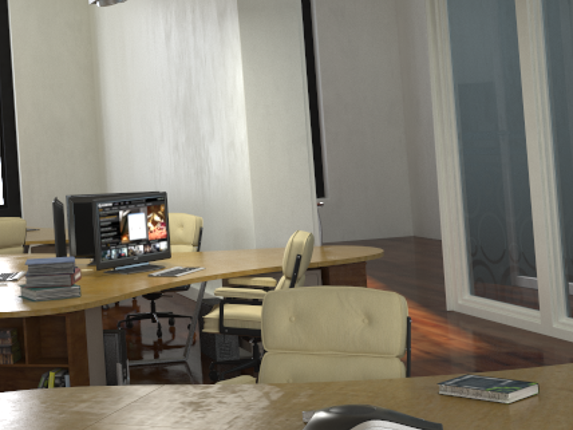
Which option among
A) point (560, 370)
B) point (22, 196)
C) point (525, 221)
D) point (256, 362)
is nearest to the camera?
point (560, 370)

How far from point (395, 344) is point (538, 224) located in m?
4.96

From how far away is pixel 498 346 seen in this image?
9499 mm

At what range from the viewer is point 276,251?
978 centimetres

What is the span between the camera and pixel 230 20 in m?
10.7

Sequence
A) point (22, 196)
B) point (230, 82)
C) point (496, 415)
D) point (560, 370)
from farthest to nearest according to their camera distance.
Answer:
point (22, 196)
point (230, 82)
point (560, 370)
point (496, 415)

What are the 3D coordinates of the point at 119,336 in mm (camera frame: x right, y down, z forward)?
(-1113, 826, 8054)

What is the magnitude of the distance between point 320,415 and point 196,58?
8378 millimetres

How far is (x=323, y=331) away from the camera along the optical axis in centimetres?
521

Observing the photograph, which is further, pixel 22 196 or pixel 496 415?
pixel 22 196

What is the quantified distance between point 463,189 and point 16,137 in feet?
25.9

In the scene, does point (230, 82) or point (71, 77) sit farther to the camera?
point (71, 77)

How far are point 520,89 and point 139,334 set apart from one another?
3.74 m

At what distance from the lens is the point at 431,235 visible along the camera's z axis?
1818cm

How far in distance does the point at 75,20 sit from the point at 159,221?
8.62m

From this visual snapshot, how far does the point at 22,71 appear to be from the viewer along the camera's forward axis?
16.7 metres

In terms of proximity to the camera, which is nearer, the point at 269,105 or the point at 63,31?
the point at 269,105

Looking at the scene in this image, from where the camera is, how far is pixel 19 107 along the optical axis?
54.7 feet

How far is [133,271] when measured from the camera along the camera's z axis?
862 centimetres

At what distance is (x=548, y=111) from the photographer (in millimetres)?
9668

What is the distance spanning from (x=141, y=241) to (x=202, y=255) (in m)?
0.97

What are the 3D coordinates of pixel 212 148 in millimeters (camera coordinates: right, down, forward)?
(-711, -642, 11617)

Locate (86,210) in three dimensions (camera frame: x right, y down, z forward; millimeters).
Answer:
(-1556, -19, 9316)
